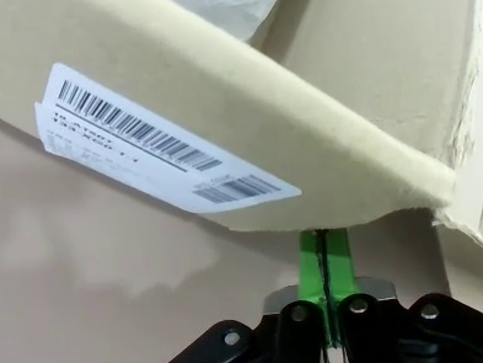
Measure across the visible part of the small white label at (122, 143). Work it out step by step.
True span: about 5.0 cm
Edges: (43, 101), (244, 207)
Apparent span = sqrt((244 - 43)^2 + (207 - 101)^2) = 227 px
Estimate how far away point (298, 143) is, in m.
0.07
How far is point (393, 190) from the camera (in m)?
0.07
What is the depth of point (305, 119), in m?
0.06
